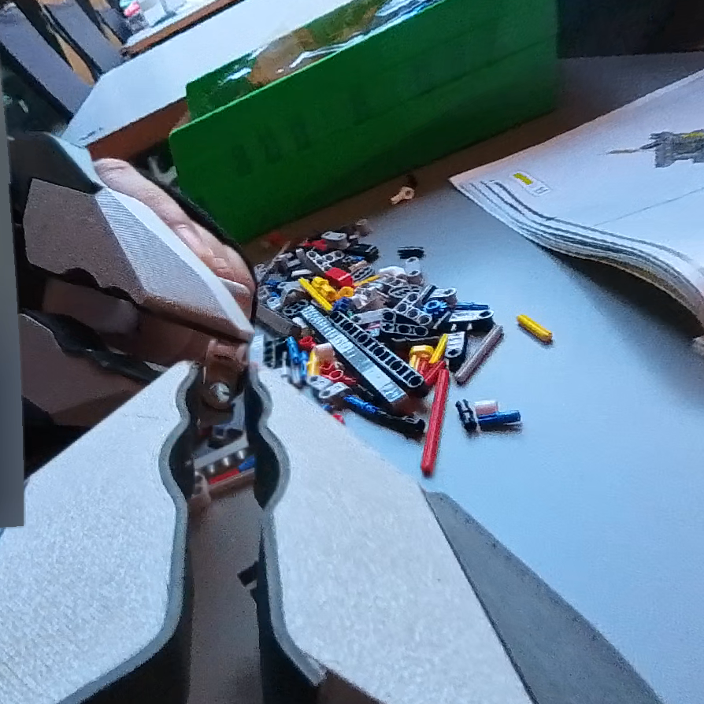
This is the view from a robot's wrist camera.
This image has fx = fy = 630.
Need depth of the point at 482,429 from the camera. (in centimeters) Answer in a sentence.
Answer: Measured from the camera, the point at 482,429 is 27.3 centimeters away.
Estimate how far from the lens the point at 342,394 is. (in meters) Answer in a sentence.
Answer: The point at 342,394 has a depth from the camera of 0.311 meters.
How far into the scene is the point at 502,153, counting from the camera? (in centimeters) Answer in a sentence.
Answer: Along the camera's viewing axis, the point at 502,153 is 50.2 centimeters out.
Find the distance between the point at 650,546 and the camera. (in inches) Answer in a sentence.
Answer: From where the picture was taken, the point at 650,546 is about 8.2 inches away.
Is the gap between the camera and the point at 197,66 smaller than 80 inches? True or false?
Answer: True.
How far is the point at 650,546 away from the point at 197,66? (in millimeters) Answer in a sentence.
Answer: The direct distance between the point at 650,546 and the point at 197,66 works out to 929 millimeters.
